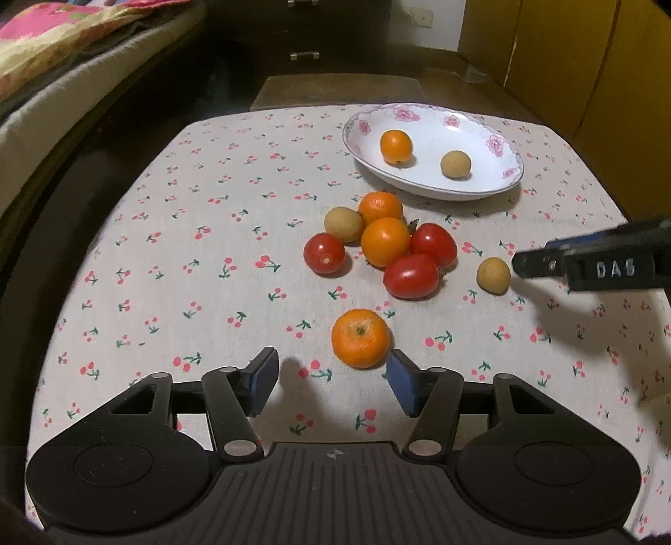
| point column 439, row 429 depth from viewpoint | 67mm |
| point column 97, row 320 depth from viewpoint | 190mm |
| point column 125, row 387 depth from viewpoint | 163mm |
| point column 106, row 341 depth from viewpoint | 181mm |
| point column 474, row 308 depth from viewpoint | 204mm |
